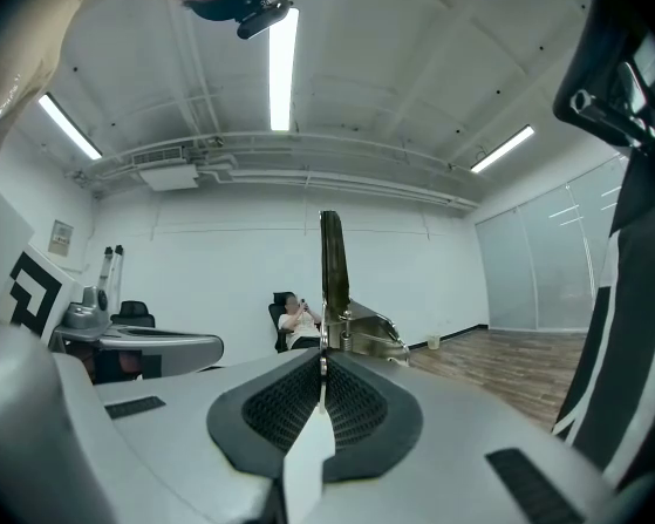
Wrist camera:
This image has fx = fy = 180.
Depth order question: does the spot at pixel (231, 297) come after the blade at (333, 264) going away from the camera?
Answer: Yes.
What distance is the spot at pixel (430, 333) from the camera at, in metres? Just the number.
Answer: 2.853
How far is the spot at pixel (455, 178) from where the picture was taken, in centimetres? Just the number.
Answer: 319.9
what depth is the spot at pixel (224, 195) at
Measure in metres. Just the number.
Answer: 2.480
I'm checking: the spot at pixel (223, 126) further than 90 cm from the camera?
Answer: Yes.
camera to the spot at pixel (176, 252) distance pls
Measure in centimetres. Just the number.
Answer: 216.5
